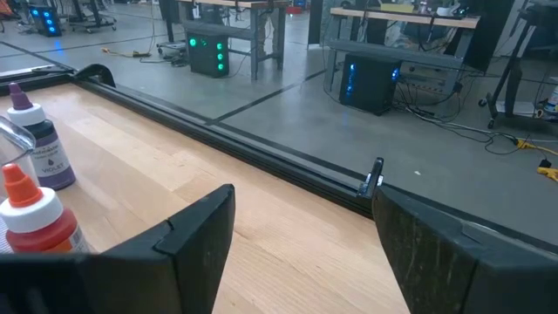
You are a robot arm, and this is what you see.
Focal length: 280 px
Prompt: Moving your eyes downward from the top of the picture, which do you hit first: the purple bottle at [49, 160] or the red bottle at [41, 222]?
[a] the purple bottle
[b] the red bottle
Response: [a]

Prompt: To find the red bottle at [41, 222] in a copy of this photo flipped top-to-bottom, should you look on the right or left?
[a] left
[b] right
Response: [a]

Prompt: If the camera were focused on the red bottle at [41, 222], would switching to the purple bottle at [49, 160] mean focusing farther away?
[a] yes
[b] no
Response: [a]

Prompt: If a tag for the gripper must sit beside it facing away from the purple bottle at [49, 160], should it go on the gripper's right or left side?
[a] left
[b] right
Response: [b]

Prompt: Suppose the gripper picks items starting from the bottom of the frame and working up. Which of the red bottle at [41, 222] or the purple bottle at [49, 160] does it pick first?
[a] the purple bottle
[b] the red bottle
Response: [b]

